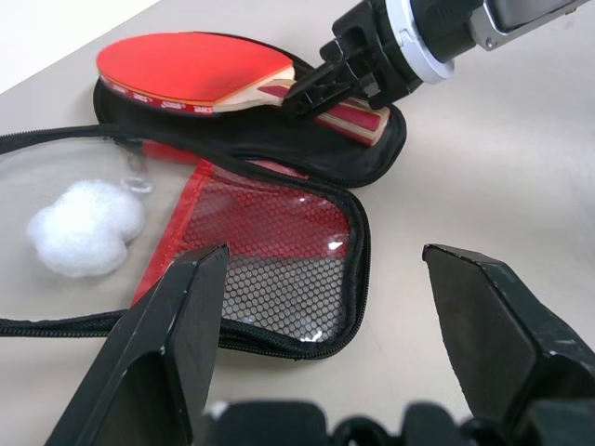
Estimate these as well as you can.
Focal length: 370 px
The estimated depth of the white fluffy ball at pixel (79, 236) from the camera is 7.4 in.
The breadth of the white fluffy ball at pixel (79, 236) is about 2.4 in.
